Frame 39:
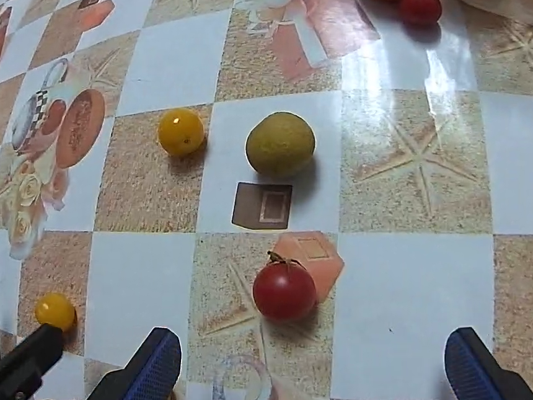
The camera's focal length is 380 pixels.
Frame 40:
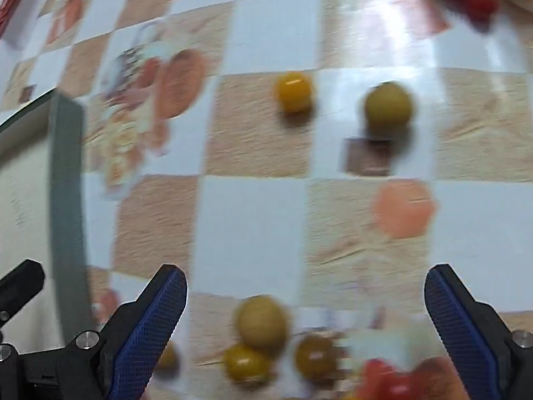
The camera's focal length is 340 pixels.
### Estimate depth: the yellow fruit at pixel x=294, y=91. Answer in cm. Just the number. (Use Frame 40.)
17.4

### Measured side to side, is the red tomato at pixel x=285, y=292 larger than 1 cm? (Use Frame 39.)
yes

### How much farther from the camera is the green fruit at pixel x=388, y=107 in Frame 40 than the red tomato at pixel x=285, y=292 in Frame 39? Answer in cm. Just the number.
2.1

